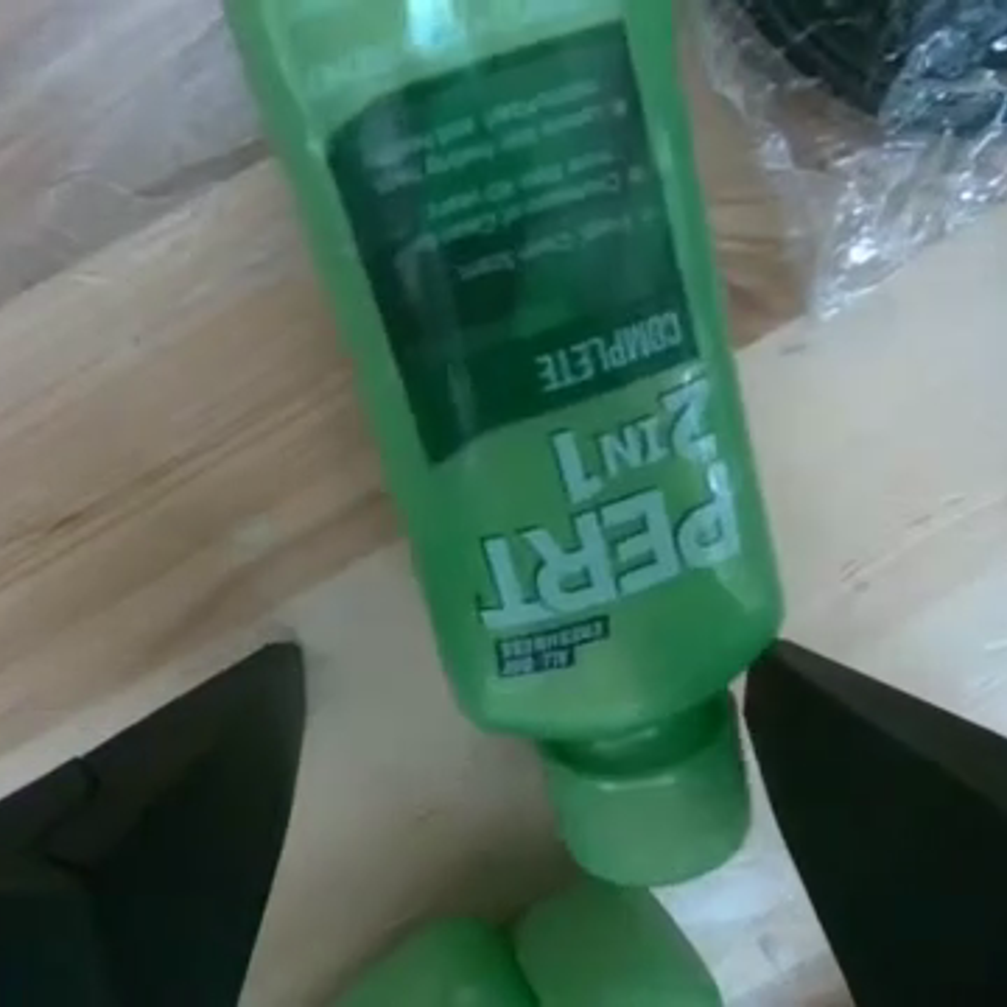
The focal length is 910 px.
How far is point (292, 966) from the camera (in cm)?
12.4
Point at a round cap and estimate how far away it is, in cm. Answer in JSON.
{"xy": [644, 784], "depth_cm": 9.5}
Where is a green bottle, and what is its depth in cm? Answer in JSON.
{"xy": [476, 121], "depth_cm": 7.2}
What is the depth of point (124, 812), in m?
0.065
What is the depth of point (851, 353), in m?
0.109
